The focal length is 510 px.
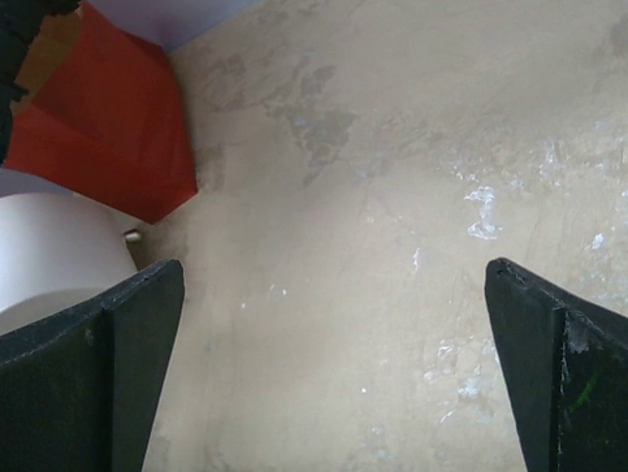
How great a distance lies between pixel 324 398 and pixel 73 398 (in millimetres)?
553

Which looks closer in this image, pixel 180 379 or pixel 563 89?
pixel 563 89

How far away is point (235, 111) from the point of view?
0.79m

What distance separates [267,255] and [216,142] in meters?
0.21

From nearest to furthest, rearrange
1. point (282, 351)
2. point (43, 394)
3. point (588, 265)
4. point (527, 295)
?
point (43, 394) < point (527, 295) < point (588, 265) < point (282, 351)

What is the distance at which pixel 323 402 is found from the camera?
61.7 centimetres

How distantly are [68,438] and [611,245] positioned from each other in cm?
50.1

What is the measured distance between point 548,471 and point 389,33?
0.63 metres

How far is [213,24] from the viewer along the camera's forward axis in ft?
2.79

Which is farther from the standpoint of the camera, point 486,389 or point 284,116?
point 284,116

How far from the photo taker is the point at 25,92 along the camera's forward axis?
0.52m

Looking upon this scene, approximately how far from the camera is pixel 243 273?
0.72 meters

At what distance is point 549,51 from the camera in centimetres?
53.1

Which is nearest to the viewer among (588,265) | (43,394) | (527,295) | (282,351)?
(43,394)

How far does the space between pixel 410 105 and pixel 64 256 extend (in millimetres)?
472

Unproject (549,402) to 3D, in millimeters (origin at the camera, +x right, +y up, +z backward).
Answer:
(50, -35, -106)

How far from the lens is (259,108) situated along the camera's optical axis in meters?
0.76

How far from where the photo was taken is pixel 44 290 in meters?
0.61

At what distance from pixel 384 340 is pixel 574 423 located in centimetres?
49.9

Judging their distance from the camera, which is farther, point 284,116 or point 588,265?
point 284,116

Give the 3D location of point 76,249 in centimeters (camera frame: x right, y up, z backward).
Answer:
(-30.9, -1.7, -67.6)

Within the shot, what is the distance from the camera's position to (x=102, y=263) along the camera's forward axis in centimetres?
68.9

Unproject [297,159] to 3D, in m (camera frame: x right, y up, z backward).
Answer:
(-0.023, 0.106, -0.702)
